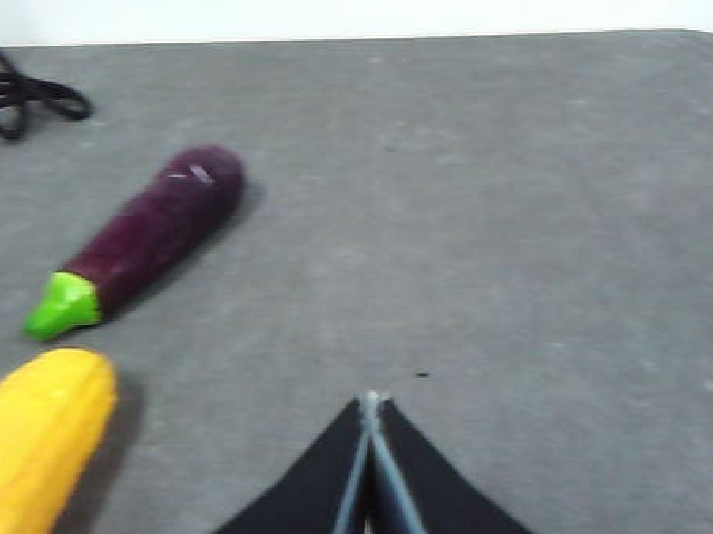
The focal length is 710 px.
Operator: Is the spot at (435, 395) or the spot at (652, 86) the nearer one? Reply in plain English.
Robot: Between the spot at (652, 86) and the spot at (435, 395), the nearer to the camera turns out to be the spot at (435, 395).
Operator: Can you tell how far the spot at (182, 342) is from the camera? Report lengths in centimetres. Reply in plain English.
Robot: The camera sees the spot at (182, 342) at a depth of 33.1 centimetres.
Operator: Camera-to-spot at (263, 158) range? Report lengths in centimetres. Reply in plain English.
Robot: The camera is separated from the spot at (263, 158) by 49.9 centimetres.
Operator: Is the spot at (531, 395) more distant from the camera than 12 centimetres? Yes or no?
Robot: yes
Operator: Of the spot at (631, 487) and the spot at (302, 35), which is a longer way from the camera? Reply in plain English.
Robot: Given the spot at (631, 487) and the spot at (302, 35), the farther one from the lens is the spot at (302, 35).
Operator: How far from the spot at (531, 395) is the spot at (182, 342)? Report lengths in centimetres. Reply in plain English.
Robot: In the real scene, the spot at (182, 342) and the spot at (531, 395) are separated by 15.9 centimetres, point to point.
